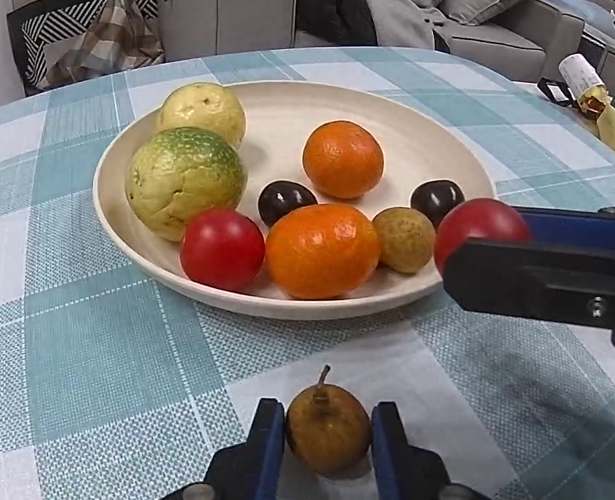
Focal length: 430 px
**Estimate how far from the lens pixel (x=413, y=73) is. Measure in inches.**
16.0

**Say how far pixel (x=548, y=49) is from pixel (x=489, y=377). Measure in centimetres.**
161.1

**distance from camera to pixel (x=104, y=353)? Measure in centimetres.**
14.5

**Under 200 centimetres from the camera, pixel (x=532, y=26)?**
Yes

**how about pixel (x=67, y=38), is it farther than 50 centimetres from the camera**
Yes

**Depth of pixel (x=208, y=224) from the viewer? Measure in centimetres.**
14.9

